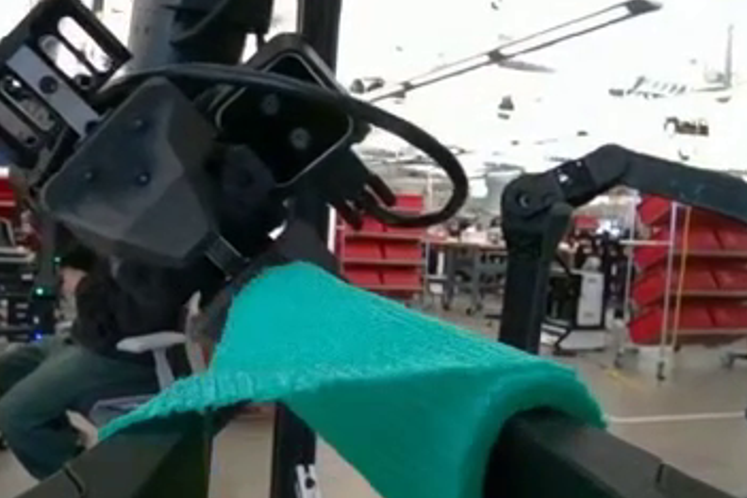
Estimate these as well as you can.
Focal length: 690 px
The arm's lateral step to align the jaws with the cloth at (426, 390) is 0.4 inches to the right.
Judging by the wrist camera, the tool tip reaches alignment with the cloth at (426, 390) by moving up.
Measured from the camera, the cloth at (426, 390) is 3.7 inches away.
